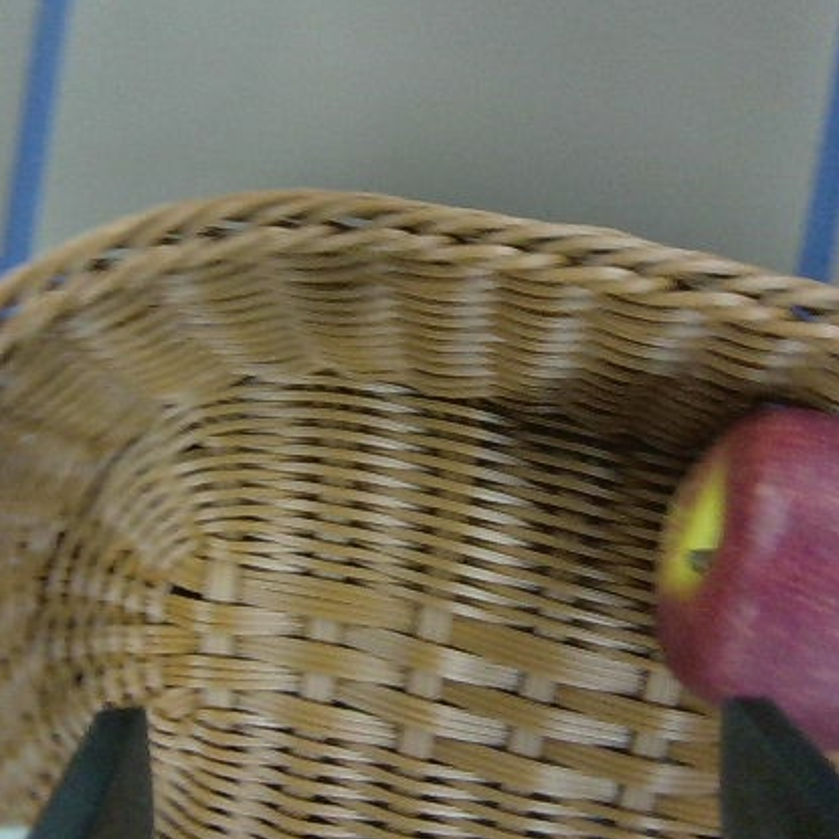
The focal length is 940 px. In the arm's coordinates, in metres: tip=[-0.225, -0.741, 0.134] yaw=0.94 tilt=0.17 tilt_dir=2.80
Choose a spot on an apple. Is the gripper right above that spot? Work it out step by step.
Apple: pixel (829, 563)
Spot straight below the gripper: (421, 605)
Error right in the image ~ 0.094 m
Error up in the image ~ 0.018 m
Image right, in the arm's axes = (cos(yaw), sin(yaw)) = (cos(0.94), sin(0.94)) = (0.590, 0.808)
Image up, in the arm's axes = (-sin(yaw), cos(yaw)) = (-0.808, 0.590)
Move = error right * image right + error up * image up = 0.094 * (0.590, 0.808) + 0.018 * (-0.808, 0.590) = (0.041, 0.087) m
Target = tip + move = (-0.225, -0.741) + (0.041, 0.087) = (-0.184, -0.654) m
Distance to move = sqrt(0.041**2 + 0.087**2) = 0.096 m
Lined up (within 0.02 m)? 0.096 >= 0.02, so no
